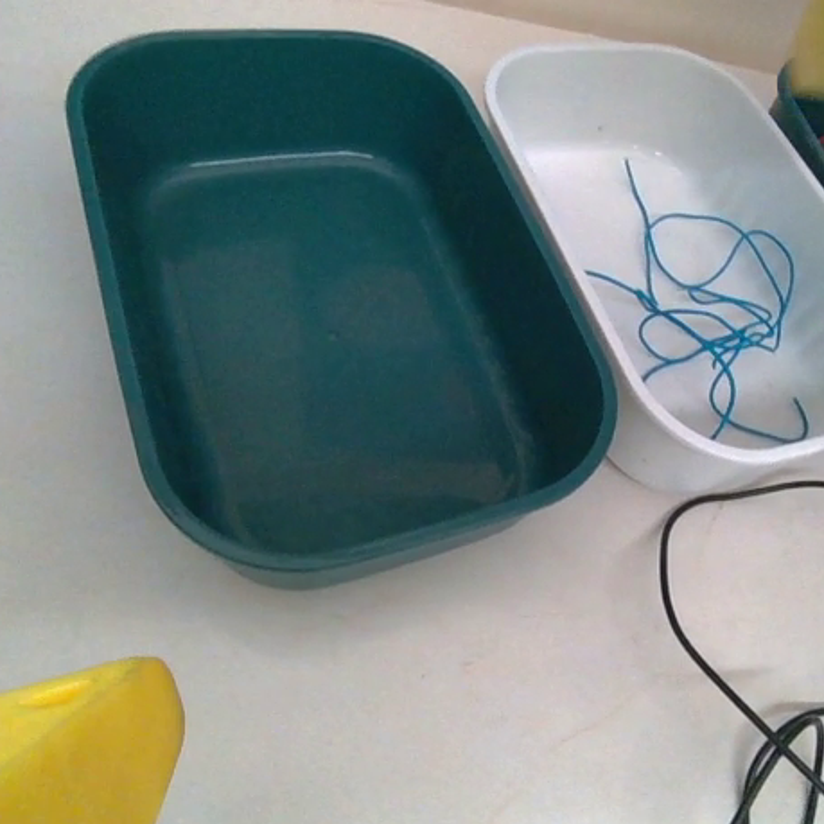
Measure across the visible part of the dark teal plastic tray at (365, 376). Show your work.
Actual size ≈ 16.4 cm
Opposite edges: (113, 340), (541, 233)
Apparent size = sqrt((541 - 113)^2 + (340 - 233)^2) = 441 px
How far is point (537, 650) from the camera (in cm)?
27.9
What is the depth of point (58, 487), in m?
0.26
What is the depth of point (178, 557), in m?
0.26
